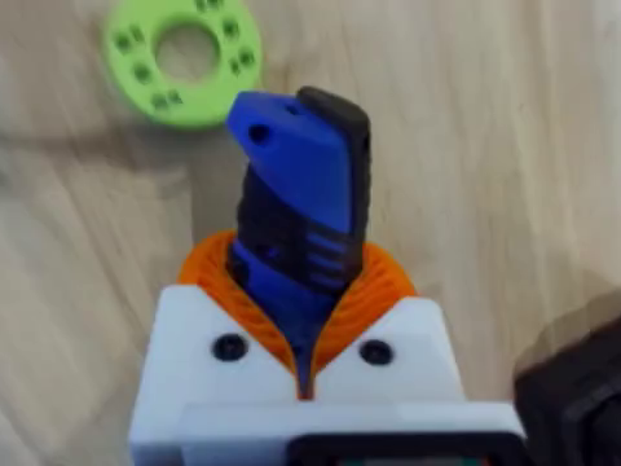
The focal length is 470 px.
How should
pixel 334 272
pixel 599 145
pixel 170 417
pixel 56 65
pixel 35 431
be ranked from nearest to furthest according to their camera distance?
1. pixel 170 417
2. pixel 334 272
3. pixel 56 65
4. pixel 35 431
5. pixel 599 145

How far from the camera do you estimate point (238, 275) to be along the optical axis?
171mm

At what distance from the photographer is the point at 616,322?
0.458 meters

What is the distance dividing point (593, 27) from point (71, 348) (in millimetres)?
457

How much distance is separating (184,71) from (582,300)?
40.0cm

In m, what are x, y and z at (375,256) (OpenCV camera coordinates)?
(0.024, 0.009, 0.176)

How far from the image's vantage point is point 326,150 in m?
0.149

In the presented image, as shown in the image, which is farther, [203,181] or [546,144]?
[546,144]

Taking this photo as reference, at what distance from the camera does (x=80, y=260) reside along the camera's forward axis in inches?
11.38

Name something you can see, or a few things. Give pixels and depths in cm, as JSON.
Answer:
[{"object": "screwdriver", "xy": [296, 183], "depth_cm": 15.5}]

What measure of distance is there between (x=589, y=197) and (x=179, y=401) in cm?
41.4

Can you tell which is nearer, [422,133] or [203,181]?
[203,181]

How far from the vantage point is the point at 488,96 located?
364mm

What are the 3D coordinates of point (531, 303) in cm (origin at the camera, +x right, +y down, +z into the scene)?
(19.4, 6.2, 42.5)

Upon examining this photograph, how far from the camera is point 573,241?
42.5cm

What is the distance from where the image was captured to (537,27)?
367 millimetres

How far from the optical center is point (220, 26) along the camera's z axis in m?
0.270

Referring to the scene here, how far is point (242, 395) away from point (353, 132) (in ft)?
0.281
